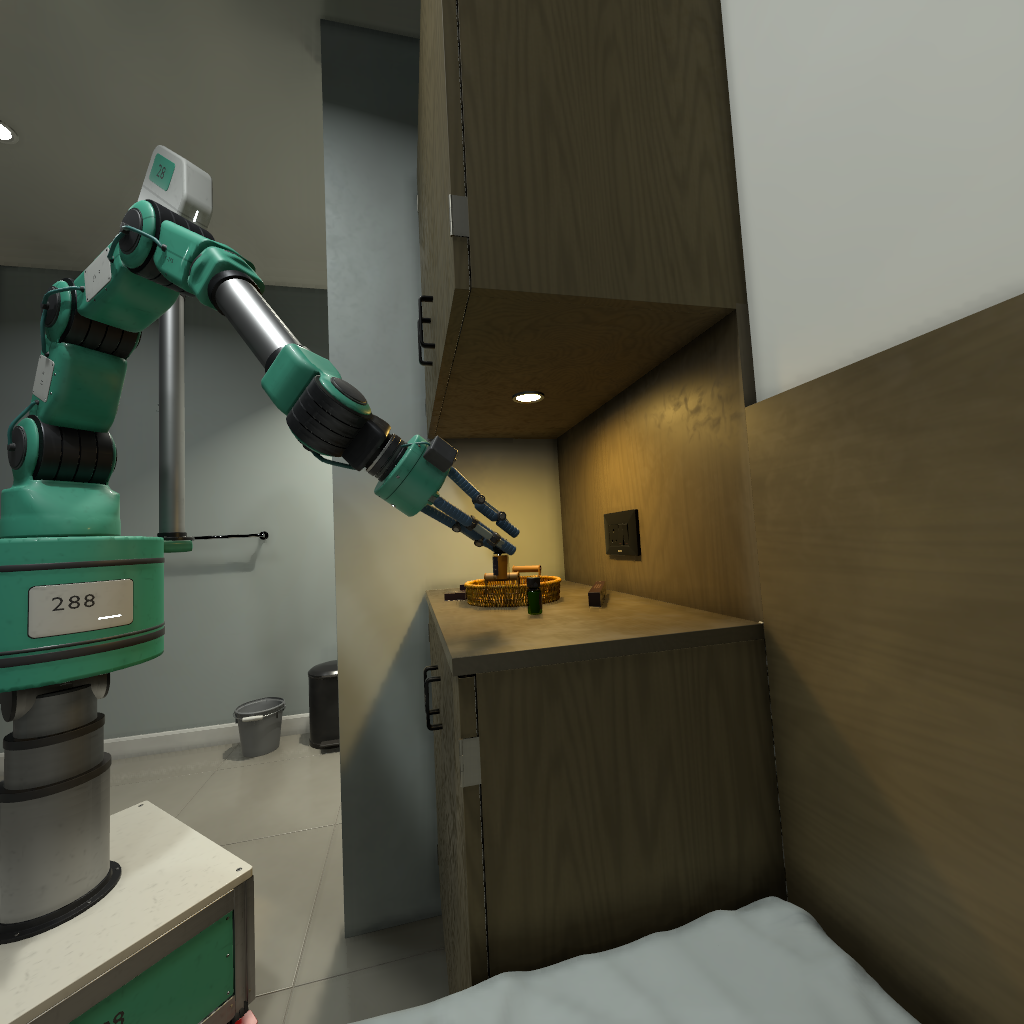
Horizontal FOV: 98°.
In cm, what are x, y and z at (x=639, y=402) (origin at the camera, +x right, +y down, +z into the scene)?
(24.9, -21.4, 86.7)

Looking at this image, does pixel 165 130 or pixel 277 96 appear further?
pixel 165 130

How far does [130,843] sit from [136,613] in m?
0.597

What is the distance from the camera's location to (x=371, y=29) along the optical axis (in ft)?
4.296

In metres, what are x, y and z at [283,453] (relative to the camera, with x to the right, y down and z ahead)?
(-1.278, -0.327, 2.486)

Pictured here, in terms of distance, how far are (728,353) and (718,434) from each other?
0.370ft

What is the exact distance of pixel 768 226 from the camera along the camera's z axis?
0.576m

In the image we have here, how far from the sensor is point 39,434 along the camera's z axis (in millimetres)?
846

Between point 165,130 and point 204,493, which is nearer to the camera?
point 165,130

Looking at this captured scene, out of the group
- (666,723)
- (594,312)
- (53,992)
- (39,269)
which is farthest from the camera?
(39,269)

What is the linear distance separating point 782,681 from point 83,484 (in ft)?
4.231

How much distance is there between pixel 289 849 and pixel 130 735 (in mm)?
1403

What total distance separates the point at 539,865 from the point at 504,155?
2.741 feet

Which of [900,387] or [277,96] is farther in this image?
[277,96]

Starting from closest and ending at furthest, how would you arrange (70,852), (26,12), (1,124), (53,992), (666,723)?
(666,723), (53,992), (70,852), (26,12), (1,124)

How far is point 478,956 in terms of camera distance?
0.474m

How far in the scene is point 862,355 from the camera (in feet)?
1.525

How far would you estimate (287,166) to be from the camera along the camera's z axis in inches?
69.38

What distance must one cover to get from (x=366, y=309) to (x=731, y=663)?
1.229 metres

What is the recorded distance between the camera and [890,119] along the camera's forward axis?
431 mm

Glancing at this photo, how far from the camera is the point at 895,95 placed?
0.426 meters

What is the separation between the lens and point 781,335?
56.3 centimetres

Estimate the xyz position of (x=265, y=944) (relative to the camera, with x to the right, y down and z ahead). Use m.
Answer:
(-0.617, 1.083, 1.113)
